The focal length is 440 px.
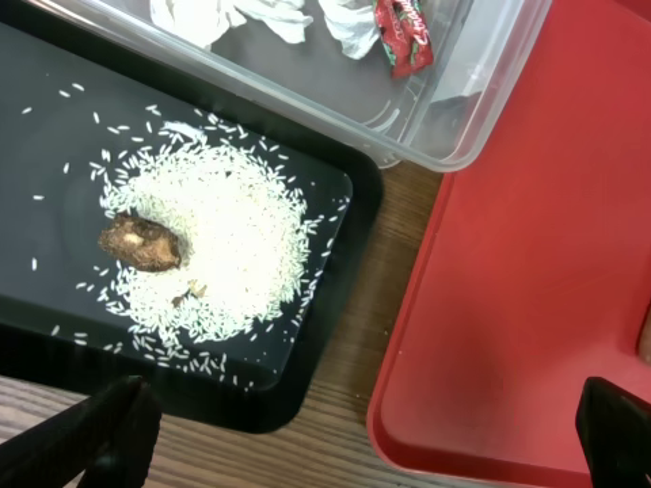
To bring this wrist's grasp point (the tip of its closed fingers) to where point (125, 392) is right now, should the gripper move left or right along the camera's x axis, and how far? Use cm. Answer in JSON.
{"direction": "left", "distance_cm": 4.7}

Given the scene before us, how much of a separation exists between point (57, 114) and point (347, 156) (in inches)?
6.70

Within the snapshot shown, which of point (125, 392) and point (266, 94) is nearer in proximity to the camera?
point (125, 392)

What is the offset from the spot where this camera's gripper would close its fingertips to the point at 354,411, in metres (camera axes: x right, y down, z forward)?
(0.014, 0.092, 0.236)

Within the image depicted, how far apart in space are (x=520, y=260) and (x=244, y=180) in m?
0.218

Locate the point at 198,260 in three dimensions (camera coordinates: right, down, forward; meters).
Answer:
(-0.081, 0.011, 0.291)

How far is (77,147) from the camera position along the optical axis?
272 mm

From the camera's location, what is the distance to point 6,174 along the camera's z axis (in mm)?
269

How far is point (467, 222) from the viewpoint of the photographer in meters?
0.324

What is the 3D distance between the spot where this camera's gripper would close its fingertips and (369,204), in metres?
0.203

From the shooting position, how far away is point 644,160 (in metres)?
0.343

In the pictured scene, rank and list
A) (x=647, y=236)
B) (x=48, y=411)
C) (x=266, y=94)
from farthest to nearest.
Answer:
(x=647, y=236), (x=48, y=411), (x=266, y=94)

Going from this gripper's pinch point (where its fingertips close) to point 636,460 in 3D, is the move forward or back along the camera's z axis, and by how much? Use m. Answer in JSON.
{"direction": "back", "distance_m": 0.024}

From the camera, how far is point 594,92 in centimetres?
32.7

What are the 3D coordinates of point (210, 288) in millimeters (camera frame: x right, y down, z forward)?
(-74, 29, 295)

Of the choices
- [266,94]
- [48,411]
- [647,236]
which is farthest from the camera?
[647,236]

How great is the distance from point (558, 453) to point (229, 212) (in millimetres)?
347

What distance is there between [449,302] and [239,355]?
158 millimetres

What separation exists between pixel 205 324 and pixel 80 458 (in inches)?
8.93

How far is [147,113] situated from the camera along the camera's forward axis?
276mm

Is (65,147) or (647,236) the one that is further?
(647,236)

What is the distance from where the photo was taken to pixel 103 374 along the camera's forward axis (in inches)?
11.06

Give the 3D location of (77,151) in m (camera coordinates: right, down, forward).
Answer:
(-0.145, -0.055, 0.273)

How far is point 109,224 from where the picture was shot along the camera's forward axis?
28.1 centimetres

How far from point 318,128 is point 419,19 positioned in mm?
96

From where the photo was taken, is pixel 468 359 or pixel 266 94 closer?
pixel 266 94

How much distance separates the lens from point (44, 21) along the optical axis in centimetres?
24.8
